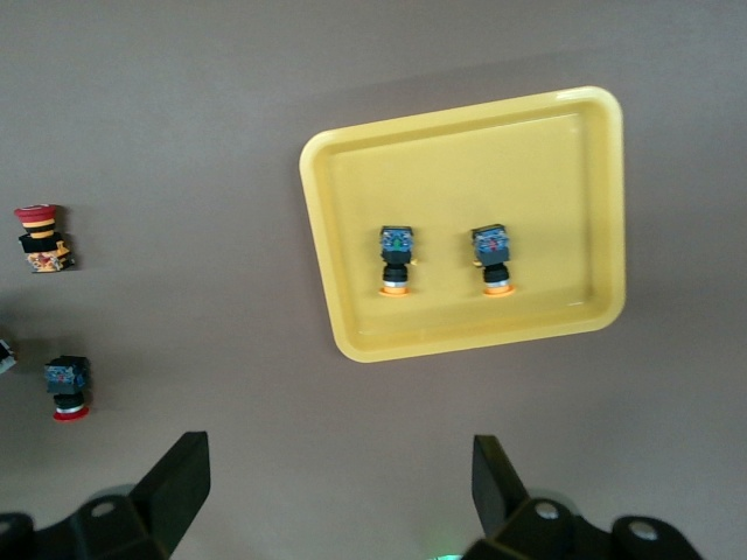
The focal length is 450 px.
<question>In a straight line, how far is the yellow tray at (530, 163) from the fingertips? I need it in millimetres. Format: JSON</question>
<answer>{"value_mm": 423}</answer>
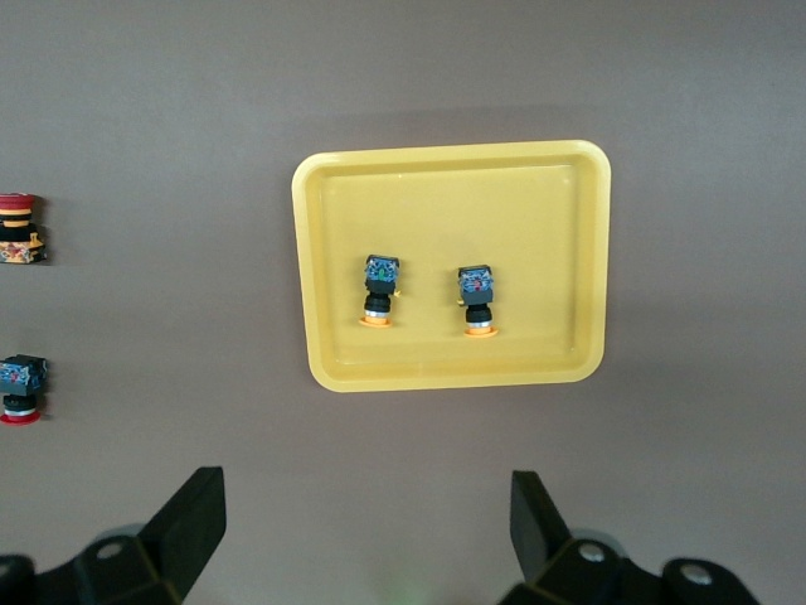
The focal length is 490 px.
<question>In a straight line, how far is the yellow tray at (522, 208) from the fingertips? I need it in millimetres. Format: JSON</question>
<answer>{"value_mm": 434}</answer>
